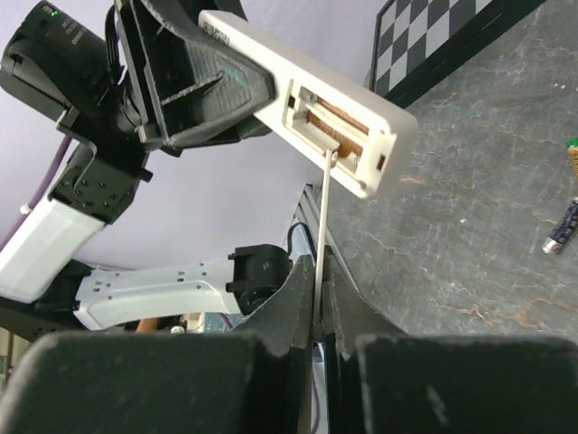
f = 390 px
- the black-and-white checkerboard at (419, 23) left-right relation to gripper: right
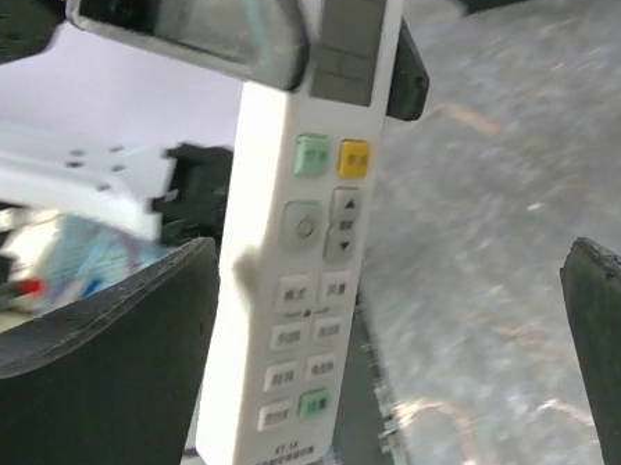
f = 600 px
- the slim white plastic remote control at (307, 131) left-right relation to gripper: left
